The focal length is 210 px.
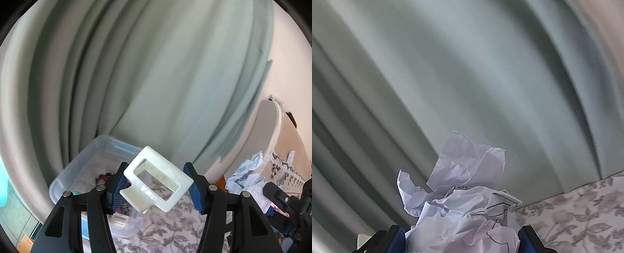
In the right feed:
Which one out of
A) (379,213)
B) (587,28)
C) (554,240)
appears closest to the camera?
(587,28)

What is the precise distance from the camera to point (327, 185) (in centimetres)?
36.6

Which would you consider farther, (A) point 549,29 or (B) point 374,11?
(B) point 374,11

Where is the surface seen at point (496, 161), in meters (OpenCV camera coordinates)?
(0.020, 0.024, 0.141)

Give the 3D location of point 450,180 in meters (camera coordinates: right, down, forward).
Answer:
(-0.012, 0.038, 0.141)

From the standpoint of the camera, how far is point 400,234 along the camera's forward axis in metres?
0.091

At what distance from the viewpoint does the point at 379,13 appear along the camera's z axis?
15.11 inches

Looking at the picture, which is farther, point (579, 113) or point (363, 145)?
point (363, 145)

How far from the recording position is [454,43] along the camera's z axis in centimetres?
41.0

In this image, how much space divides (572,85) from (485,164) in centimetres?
32.8

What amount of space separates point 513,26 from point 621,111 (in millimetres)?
287

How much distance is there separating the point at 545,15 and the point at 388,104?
0.420m

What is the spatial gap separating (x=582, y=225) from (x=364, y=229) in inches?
19.85

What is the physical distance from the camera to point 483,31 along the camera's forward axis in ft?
1.191

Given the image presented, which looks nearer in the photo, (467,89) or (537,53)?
(537,53)

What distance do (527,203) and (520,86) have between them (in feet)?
1.145

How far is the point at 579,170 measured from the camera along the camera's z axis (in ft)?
1.480

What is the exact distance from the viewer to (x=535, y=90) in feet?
1.269

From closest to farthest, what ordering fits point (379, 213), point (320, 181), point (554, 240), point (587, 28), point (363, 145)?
point (587, 28)
point (320, 181)
point (554, 240)
point (379, 213)
point (363, 145)

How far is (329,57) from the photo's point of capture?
0.480 metres

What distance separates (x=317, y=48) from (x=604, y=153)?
2.664 ft

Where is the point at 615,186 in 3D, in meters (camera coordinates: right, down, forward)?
(0.375, 0.126, 0.415)

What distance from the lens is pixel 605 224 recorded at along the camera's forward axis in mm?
346
